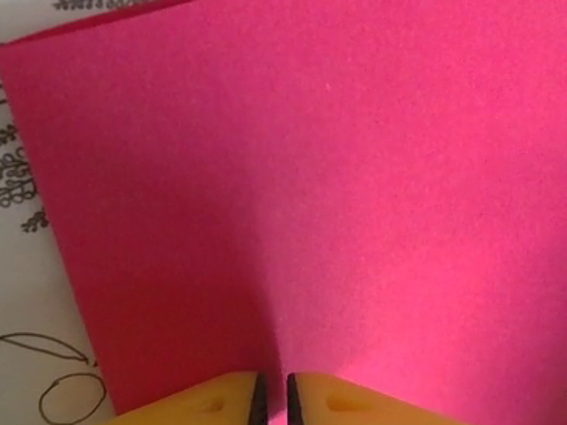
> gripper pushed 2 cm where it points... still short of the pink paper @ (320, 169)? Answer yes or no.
No
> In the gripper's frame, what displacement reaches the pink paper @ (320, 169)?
Right: 0.6 cm, up: 3.5 cm, forward: 0.9 cm
